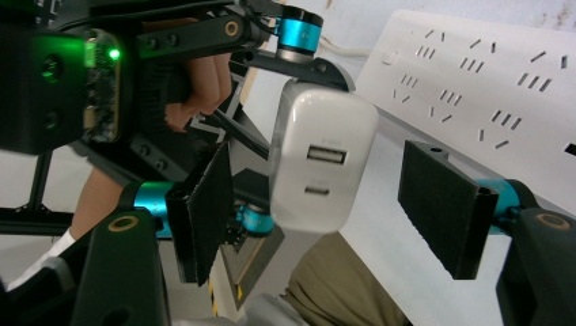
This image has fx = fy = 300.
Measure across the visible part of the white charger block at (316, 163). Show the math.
Actual size ≈ 4.6 cm
Endpoints: (302, 230), (333, 89)
Size in pixels = √((333 - 302)² + (230 - 89)²) = 144 px
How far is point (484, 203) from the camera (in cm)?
6.8
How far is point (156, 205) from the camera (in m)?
0.07
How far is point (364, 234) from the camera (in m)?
0.29
